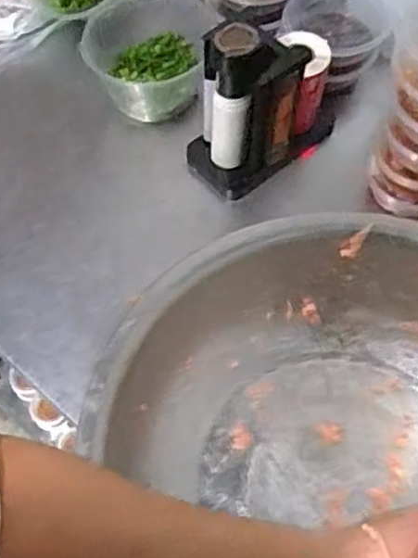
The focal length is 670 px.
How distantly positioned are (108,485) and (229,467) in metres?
0.20

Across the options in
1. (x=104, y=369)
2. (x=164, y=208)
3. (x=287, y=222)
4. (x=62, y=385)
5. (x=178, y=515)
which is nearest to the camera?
(x=178, y=515)

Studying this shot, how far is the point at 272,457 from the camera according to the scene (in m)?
0.55

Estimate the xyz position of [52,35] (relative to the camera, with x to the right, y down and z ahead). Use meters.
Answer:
(-0.185, -0.287, 0.770)

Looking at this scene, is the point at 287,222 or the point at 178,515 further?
the point at 287,222

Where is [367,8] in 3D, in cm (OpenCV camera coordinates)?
(16.5, -28.4, 71.2)

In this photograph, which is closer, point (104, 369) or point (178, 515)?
point (178, 515)

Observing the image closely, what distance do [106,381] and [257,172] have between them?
28.2cm

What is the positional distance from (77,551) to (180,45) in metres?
0.56

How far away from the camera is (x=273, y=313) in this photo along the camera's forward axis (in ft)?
1.91

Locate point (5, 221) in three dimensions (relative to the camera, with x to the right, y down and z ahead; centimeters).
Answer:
(-21.1, -5.9, 67.9)

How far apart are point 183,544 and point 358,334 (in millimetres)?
301

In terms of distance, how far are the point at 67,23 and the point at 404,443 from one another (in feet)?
1.87

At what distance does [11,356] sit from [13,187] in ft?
0.66

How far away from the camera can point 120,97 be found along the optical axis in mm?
693

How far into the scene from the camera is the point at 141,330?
0.49 m

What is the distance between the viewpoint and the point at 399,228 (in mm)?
526

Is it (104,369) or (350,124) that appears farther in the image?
(350,124)

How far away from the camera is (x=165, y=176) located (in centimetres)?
70.6

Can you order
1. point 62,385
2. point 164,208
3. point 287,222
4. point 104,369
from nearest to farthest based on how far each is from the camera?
point 104,369 → point 287,222 → point 62,385 → point 164,208

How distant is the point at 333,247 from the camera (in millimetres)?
540

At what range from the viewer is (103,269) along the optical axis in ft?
2.11

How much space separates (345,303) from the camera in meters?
0.58
